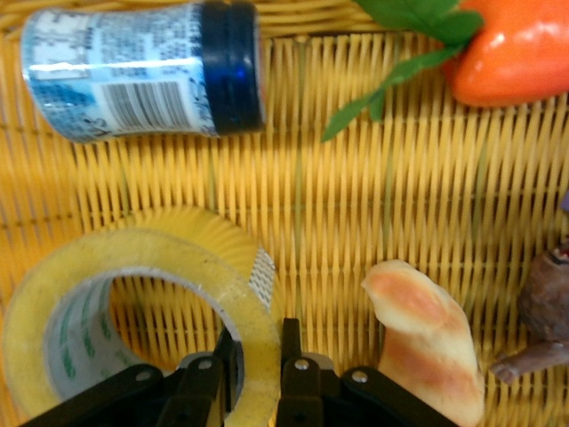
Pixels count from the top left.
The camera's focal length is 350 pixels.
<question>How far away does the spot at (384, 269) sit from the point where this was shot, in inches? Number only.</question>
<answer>6.5</answer>
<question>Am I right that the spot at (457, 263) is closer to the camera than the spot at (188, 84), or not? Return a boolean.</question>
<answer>false</answer>
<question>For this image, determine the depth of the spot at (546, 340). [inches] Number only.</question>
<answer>6.0</answer>
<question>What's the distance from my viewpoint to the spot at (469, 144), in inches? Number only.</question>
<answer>6.3</answer>
